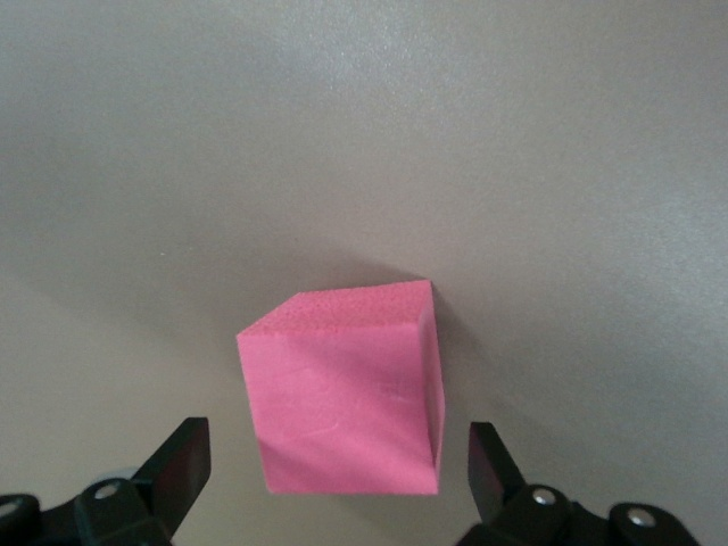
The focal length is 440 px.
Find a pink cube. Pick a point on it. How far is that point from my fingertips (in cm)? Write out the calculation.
Where the fingertips would meet: pixel (339, 444), depth ~ 16.4 cm
Pink cube: pixel (342, 374), depth ~ 13.9 cm
Forward = object depth - fingertip depth = 13.9 - 16.4 = -2.5 cm
Right of the fingertips ~ 0.3 cm
Down from the fingertips ~ -3.2 cm
Straight-line distance = sqrt(forward**2 + right**2 + down**2) = sqrt((-2.5)**2 + 0.3**2 + (-3.2)**2) = 4.1 cm
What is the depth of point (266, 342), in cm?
14.2
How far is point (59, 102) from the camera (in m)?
0.203
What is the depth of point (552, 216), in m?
0.173
